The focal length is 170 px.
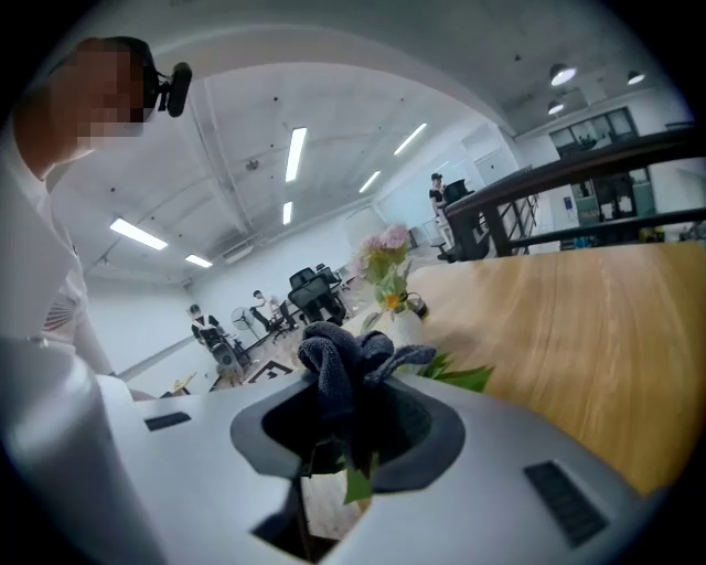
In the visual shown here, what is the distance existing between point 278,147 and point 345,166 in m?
2.267

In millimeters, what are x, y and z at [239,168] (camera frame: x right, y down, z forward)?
(-2091, -2195, 2344)

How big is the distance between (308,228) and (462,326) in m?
5.465

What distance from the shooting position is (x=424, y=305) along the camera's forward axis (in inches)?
20.74

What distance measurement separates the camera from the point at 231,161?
6.807ft

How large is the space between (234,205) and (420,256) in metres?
4.635

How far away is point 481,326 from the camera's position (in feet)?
1.074

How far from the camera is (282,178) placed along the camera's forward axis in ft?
11.143

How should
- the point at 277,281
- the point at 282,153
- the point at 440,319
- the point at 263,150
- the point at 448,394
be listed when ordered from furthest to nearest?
the point at 277,281, the point at 282,153, the point at 263,150, the point at 440,319, the point at 448,394

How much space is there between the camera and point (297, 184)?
3921 mm

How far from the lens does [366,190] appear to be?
551.3 centimetres

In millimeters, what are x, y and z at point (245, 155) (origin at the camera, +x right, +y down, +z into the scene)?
(-1873, -2298, 2150)

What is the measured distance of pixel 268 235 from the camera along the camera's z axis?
15.432ft

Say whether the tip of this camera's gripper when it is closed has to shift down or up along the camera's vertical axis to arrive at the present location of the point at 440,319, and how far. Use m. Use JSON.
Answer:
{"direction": "down", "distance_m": 0.041}

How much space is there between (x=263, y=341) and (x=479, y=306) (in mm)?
5618

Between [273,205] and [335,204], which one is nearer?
[273,205]

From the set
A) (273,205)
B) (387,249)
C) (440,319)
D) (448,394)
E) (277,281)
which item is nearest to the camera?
(448,394)

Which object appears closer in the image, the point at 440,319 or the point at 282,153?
the point at 440,319

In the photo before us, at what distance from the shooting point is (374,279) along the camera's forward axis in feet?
1.175

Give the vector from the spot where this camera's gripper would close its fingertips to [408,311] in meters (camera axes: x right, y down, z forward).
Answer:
(0.127, 0.001, 0.239)

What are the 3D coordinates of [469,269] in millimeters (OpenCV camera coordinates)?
(478, -69, 601)

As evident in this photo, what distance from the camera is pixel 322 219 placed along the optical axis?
5305 mm

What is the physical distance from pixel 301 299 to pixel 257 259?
3834 mm

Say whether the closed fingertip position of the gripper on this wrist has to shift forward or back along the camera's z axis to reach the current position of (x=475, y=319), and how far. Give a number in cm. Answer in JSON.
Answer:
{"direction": "forward", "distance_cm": 25.1}

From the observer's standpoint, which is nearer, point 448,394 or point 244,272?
point 448,394

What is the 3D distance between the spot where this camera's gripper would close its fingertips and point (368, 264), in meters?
0.254

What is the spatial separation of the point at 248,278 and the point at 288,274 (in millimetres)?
1236
